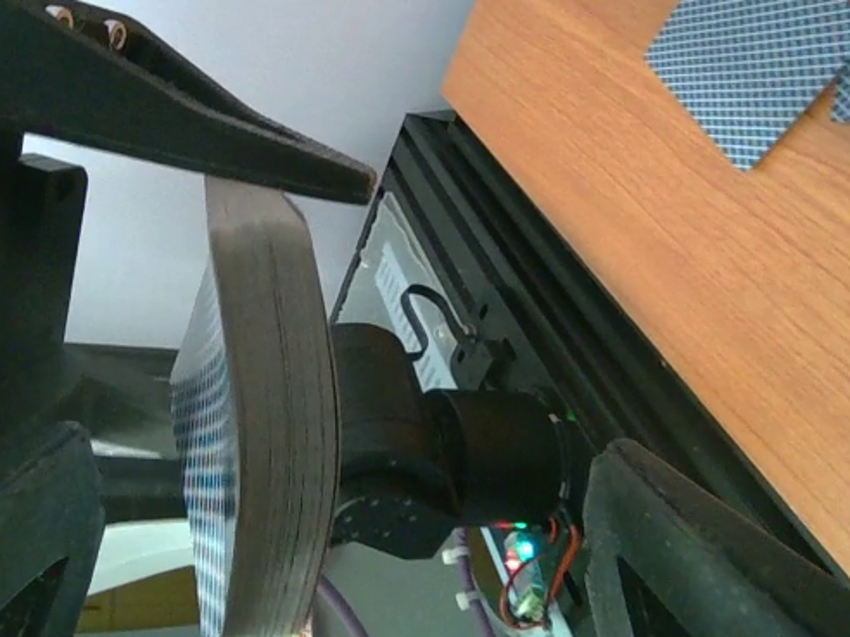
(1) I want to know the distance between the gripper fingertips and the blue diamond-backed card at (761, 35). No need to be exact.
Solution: I estimate 24 cm.
